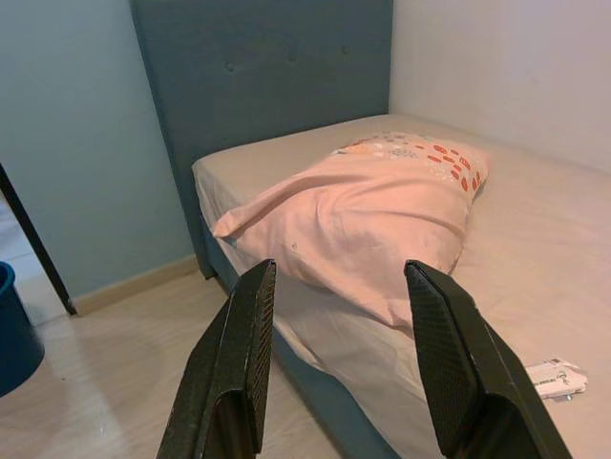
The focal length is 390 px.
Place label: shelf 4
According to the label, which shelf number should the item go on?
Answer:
The item should go on shelf 4.
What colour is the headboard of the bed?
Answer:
Blue-grey
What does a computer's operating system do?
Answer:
It manages the computer's hardware and lets other programs run on it.
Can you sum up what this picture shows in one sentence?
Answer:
It shows a bed with a padded headboard and a crumpled pink cloth on it, seen from between your two black gripper fingers.
In three-dimensional space, how far apart are the blue bin at (14, 329) and the surface at (389, 435)?
Answer:
95.6 cm
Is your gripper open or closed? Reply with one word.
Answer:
Open
